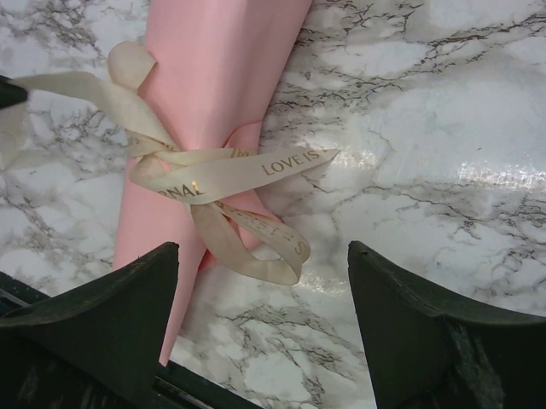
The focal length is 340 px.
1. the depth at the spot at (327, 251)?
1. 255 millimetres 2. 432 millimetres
1
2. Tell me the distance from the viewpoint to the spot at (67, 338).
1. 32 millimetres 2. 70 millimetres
2
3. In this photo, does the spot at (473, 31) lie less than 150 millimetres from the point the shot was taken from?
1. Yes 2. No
2
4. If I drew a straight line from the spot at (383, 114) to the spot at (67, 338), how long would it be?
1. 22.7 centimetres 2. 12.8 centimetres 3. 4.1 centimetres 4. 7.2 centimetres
1
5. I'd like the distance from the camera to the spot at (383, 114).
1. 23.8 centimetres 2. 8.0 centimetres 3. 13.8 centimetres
1
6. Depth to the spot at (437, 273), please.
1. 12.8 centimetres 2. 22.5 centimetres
2
